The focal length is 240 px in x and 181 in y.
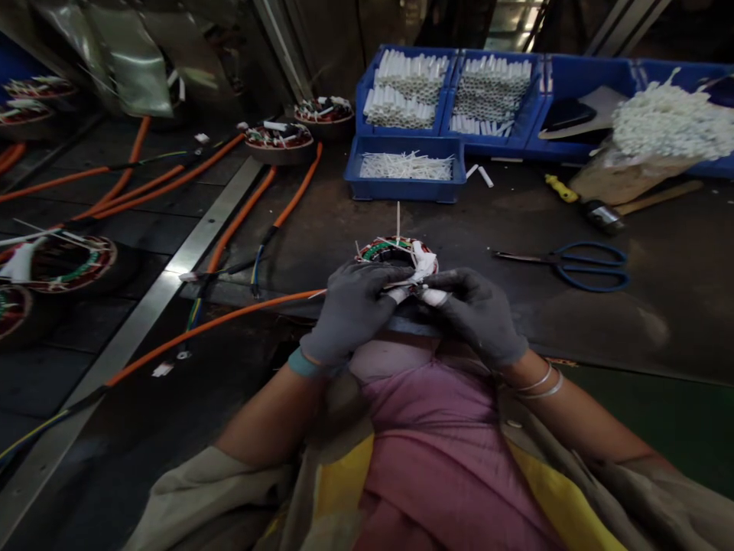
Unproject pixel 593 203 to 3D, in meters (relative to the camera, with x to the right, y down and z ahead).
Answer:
(0.379, -0.160, 0.348)

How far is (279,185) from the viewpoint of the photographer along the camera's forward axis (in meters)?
0.49

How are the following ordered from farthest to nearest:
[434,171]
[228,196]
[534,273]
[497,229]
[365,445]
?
[228,196] → [434,171] → [497,229] → [534,273] → [365,445]

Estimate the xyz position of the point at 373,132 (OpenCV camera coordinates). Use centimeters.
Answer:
(1.6, -35.3, 44.4)

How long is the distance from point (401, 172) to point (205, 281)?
0.40 meters

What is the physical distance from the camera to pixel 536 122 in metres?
0.36

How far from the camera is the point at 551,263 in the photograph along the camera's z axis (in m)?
0.34

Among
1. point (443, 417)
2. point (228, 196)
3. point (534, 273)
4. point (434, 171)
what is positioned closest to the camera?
point (443, 417)

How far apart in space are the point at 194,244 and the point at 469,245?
46.9 cm

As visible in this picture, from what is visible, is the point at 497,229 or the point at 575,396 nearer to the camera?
the point at 575,396

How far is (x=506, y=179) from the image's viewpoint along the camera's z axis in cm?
41.9

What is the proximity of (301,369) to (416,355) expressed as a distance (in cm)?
25.7

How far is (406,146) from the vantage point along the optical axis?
422 millimetres

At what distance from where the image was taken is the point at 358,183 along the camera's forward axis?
1.311ft

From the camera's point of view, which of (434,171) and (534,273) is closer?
(534,273)

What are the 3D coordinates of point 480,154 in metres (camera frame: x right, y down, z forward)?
(0.228, -0.320, 0.447)

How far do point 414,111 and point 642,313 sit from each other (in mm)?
570

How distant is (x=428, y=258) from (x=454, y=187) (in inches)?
7.67

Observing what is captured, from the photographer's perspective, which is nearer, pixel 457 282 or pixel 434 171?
pixel 457 282

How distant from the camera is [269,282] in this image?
1.333ft

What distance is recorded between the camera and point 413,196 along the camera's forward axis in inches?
16.16

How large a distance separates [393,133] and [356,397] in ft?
1.95

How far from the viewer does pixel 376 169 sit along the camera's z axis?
0.44 m
